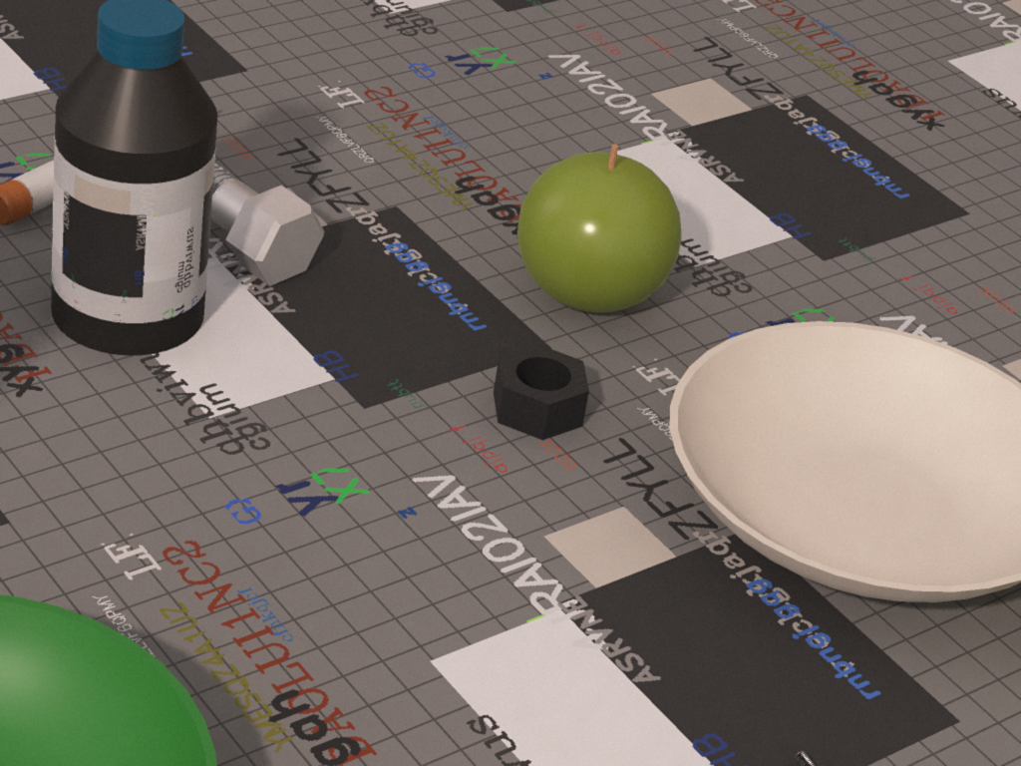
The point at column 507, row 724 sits 78.1 cm from the camera.
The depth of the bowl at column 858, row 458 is 91.1 cm.
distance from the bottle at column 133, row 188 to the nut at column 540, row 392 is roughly 16.5 cm
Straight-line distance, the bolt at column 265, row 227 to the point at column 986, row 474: 28.8 cm.
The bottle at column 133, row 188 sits 86.6 cm from the camera.
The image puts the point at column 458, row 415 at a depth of 90.7 cm.
